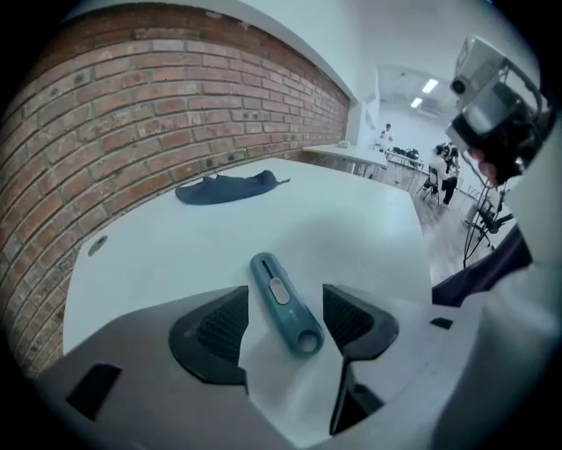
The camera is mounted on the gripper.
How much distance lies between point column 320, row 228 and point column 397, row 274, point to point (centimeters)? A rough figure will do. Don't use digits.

thirteen centimetres

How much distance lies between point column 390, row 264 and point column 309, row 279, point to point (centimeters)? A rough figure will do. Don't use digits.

twelve centimetres

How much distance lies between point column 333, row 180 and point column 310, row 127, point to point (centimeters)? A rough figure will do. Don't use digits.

eighty-four centimetres

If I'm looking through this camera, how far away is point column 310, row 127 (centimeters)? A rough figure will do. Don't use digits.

ninety-one centimetres

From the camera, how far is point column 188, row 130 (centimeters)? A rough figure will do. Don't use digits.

thirty-four centimetres

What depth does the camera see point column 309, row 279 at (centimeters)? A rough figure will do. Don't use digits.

thirteen centimetres

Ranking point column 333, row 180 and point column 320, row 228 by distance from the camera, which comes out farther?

point column 333, row 180

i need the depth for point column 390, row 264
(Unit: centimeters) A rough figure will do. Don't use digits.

fifteen centimetres

